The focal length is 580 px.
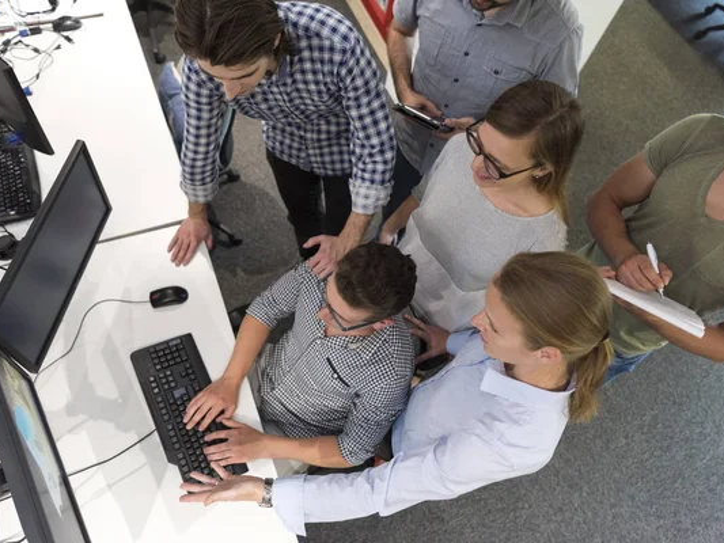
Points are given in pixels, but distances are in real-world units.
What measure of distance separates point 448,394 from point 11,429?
929 mm

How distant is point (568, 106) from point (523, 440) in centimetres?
75

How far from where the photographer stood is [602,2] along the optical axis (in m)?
2.55

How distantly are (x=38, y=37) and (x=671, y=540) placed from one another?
3186 mm

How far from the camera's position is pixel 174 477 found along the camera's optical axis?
1.45m

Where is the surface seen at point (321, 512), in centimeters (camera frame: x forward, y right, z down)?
(138, -10, 58)

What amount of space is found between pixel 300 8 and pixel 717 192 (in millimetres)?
1105

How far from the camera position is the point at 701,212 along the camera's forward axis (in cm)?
139

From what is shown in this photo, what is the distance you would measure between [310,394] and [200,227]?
64 centimetres

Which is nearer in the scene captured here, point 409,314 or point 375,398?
point 375,398

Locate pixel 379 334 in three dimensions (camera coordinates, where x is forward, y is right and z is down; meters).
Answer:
(1.47, 0.04, 0.16)

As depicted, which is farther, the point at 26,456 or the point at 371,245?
the point at 371,245

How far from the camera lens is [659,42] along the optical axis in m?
3.94

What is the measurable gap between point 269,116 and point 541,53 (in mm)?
804

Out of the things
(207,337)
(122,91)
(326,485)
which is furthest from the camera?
(122,91)

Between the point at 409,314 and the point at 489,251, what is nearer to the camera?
the point at 489,251

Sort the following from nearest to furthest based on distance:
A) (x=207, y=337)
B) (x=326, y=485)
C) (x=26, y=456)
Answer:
(x=26, y=456) < (x=326, y=485) < (x=207, y=337)

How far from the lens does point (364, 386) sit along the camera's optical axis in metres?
1.48

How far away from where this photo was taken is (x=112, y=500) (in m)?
1.41

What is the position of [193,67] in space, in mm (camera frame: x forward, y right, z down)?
(1470, -430, -522)

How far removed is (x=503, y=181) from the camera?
54.6 inches

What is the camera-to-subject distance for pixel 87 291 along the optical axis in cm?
169

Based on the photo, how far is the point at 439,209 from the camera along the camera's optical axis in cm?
157
